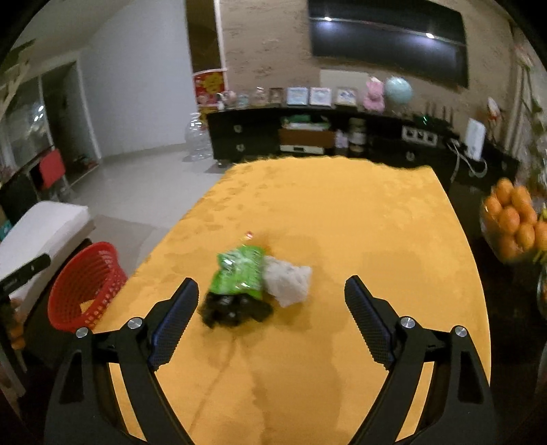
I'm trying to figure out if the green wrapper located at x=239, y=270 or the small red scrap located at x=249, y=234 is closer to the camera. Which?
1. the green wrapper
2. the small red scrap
1
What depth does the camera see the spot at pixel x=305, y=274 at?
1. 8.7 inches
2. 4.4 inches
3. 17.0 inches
1
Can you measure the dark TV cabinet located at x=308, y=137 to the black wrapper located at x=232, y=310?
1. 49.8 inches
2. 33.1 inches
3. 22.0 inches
1
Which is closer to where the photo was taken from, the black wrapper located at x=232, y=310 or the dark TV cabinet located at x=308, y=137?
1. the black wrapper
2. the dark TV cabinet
1
